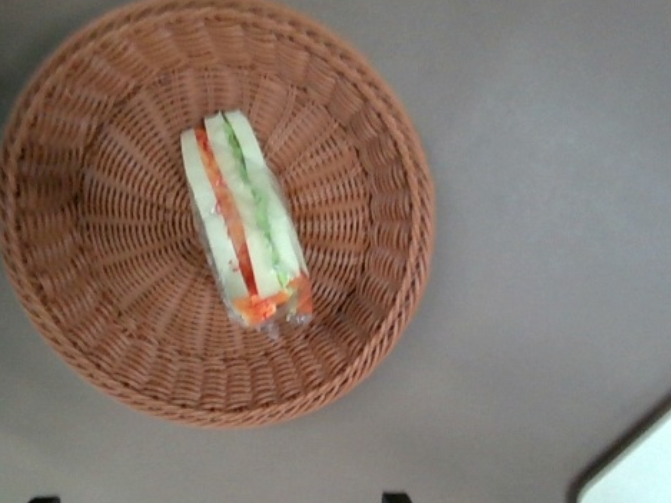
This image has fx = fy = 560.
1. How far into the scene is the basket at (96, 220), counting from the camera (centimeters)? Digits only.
39.9
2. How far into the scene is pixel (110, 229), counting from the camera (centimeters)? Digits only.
40.0
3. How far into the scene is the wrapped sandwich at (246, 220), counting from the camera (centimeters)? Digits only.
32.0
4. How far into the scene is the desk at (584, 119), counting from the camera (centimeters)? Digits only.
40.8
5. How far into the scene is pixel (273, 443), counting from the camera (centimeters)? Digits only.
46.4
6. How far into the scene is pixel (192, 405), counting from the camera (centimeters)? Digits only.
39.8
